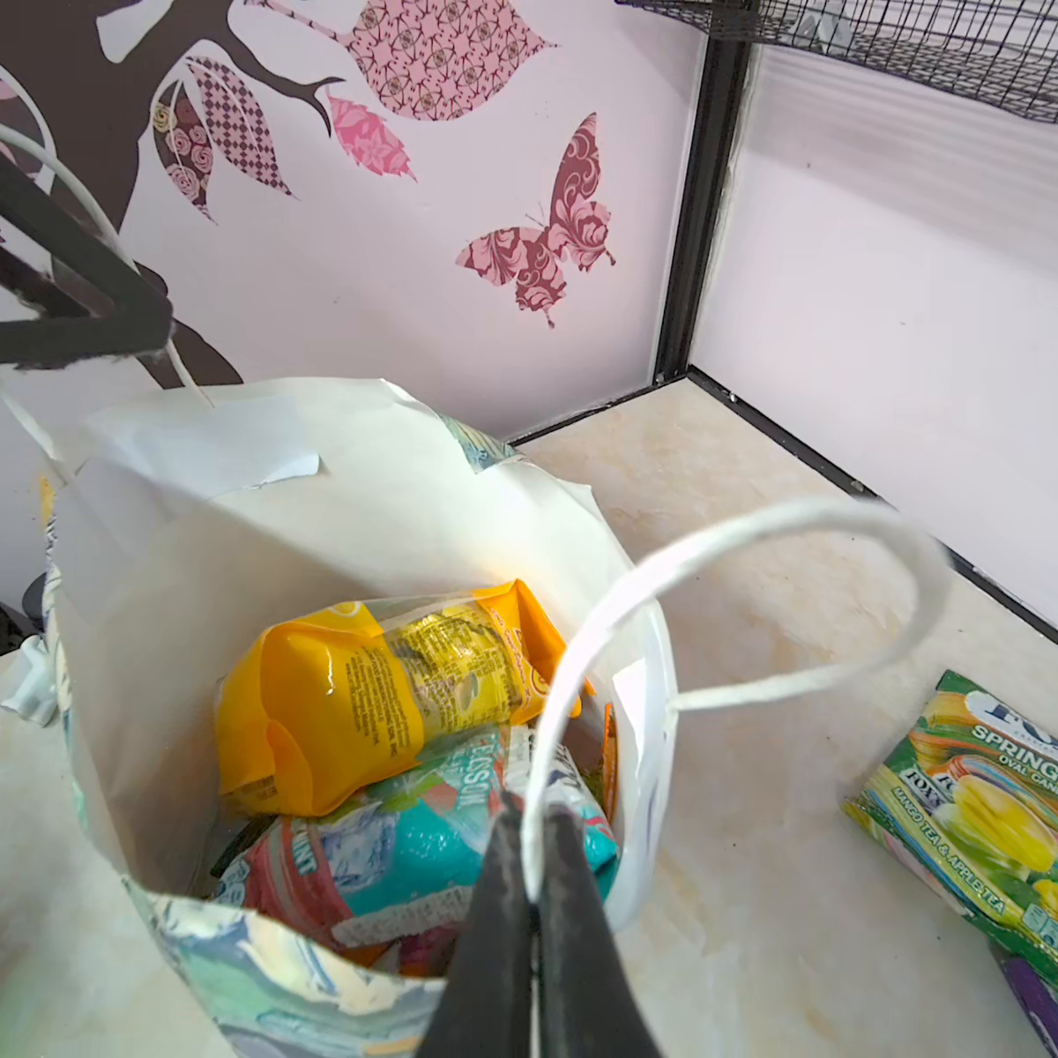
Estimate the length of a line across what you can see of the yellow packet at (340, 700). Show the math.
Real size ≈ 14.7 cm
Opposite edges: (218, 756), (541, 610)
Size in the image = √((541 − 218)² + (756 − 610)²) = 354 px
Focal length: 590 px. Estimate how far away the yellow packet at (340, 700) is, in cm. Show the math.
Distance = focal length × real size / size in the image = 590 × 14.7 / 354 = 24.5 cm
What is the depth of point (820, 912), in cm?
33.9
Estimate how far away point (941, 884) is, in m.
0.333
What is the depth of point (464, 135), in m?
0.490
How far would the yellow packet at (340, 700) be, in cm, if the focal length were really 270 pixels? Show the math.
Distance = focal length × real size / size in the image = 270 × 14.7 / 354 = 11.2 cm
